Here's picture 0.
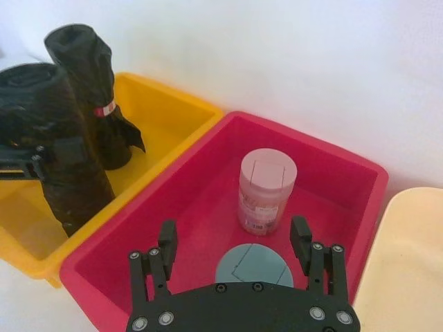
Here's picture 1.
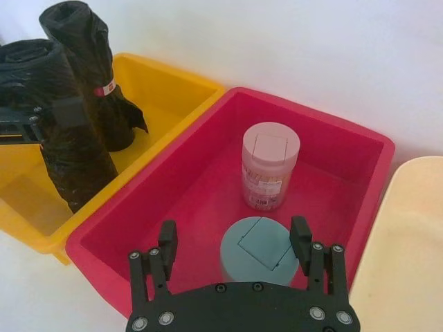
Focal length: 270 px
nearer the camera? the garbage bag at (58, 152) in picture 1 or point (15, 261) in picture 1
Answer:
The garbage bag at (58, 152) in picture 1.
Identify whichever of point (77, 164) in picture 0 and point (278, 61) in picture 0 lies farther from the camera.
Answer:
Point (278, 61) in picture 0.
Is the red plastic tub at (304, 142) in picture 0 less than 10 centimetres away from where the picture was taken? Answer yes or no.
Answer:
No.
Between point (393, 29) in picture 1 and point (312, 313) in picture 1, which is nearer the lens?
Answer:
Point (312, 313) in picture 1.
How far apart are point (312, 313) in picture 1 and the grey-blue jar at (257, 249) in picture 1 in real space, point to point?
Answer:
About 7.0 centimetres.
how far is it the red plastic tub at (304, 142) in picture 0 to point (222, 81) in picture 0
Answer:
About 12.1 centimetres.
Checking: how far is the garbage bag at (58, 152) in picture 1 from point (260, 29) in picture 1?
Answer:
About 21.8 centimetres.
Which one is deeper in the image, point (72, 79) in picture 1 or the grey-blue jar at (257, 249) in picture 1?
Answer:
Point (72, 79) in picture 1.
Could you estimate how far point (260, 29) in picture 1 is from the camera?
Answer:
About 26.9 centimetres.
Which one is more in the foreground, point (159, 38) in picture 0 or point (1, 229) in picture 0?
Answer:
Point (1, 229) in picture 0.
